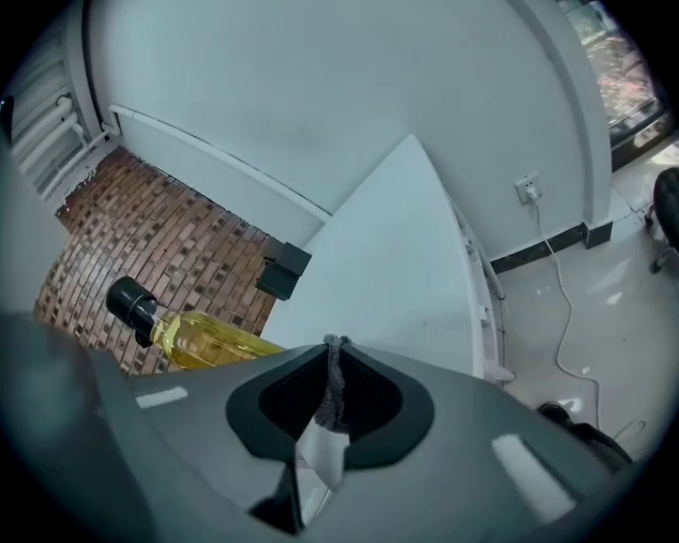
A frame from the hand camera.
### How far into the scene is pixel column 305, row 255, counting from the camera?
51.2 centimeters

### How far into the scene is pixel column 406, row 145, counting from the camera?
29.0 centimeters

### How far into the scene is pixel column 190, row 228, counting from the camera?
63.3 centimeters

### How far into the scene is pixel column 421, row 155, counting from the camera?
21.6 centimeters

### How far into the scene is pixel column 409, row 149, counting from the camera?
26.5 centimeters

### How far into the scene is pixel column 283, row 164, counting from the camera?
47.0 centimeters

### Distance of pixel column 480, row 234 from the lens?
45.2 centimeters

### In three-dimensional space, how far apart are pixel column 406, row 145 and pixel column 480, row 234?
40.8 centimeters

